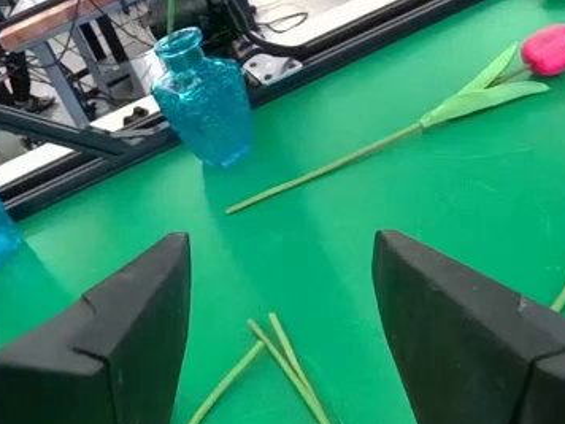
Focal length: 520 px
Query: A robot computes the horizontal offset from the thin pale green stem near <413, 129> to the vase near <197, 89> in image pixels, with x increasing rightward. Is that offset negative or positive?
Result: negative
Query: In the horizontal range covered by the thin pale green stem near <413, 129> and the vase near <197, 89>, is the vase near <197, 89> at the left or right end?
Result: left
